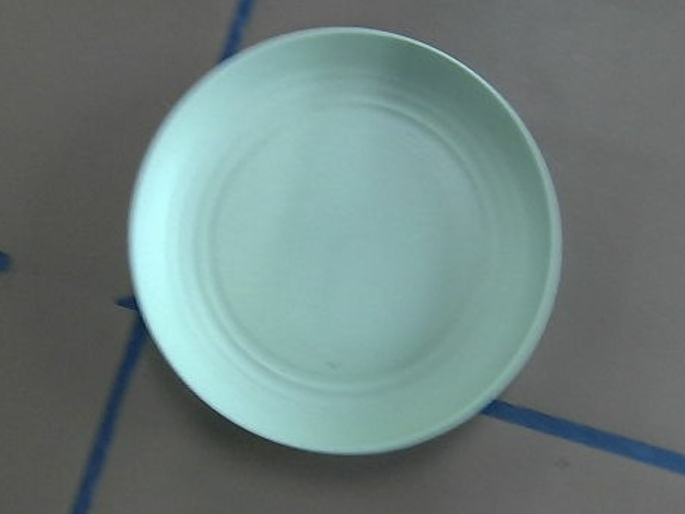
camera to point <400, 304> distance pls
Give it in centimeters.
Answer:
38.9 centimeters.
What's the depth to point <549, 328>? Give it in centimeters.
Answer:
38.4 centimeters.
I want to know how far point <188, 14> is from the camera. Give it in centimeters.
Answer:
44.1 centimeters.
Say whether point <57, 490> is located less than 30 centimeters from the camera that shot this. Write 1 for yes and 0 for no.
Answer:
0
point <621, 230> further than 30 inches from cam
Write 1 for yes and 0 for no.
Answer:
0
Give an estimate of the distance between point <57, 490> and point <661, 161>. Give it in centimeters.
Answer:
39.1 centimeters.
